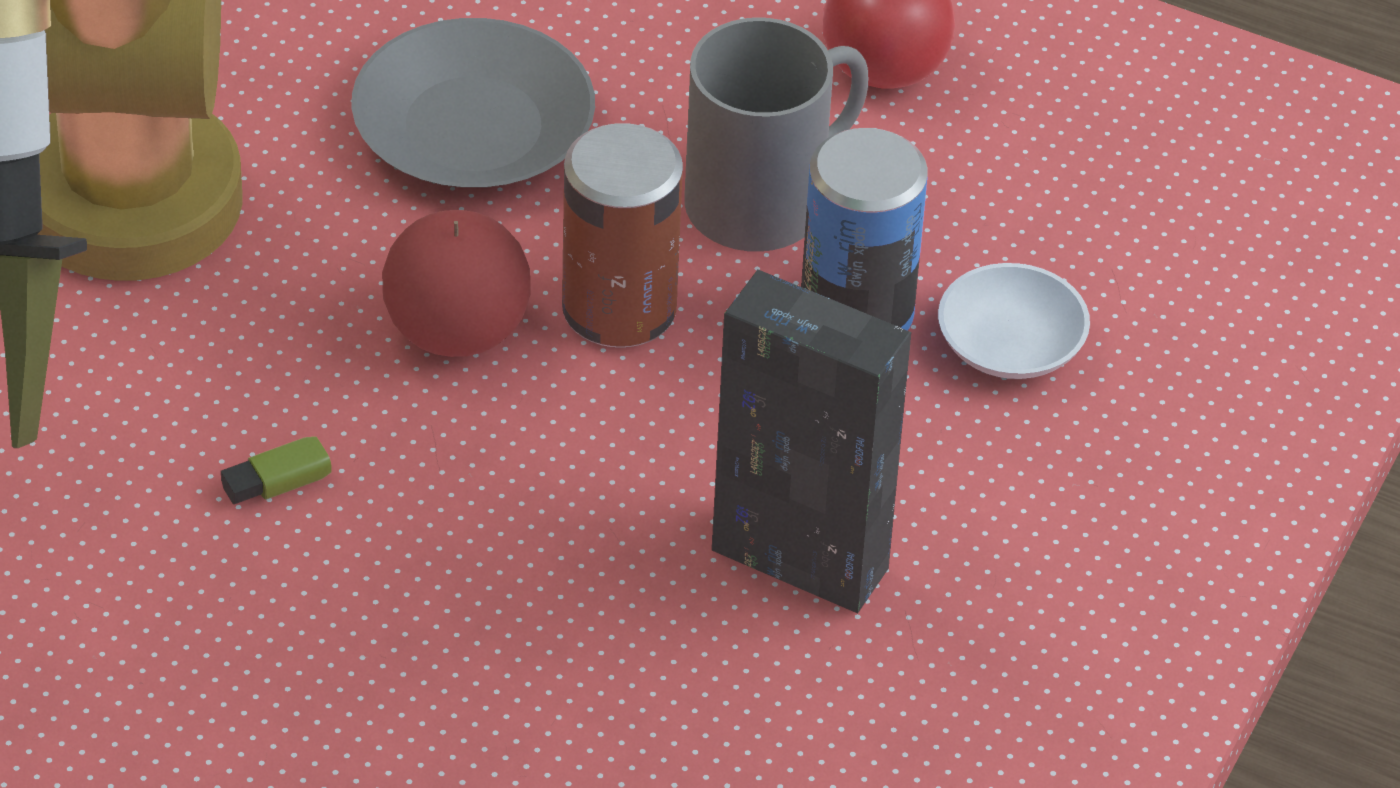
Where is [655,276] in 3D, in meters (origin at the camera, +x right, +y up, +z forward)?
(-0.025, 0.066, 2.673)

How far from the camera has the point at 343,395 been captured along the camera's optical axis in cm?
268.0

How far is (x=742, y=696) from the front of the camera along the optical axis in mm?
2542

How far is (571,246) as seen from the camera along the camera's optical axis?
8.752 ft

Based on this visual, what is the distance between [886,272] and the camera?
266.6 centimetres

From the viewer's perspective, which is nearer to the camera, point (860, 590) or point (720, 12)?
point (860, 590)

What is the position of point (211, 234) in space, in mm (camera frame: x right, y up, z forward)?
(-282, 92, 2736)

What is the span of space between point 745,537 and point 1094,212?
349 millimetres

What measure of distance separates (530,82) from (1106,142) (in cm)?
34.7

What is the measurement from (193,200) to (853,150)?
38.6 centimetres

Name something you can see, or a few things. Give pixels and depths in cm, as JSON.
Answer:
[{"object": "box", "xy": [808, 439], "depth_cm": 250.5}, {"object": "plate", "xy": [472, 102], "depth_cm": 283.8}]

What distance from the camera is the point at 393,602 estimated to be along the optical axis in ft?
8.46

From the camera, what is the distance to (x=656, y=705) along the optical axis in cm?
253.6

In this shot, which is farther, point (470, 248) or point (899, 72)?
point (899, 72)

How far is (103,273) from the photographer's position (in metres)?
2.73

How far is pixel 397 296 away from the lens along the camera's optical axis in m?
2.66

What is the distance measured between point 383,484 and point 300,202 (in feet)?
0.74

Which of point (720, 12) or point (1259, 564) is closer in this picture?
point (1259, 564)
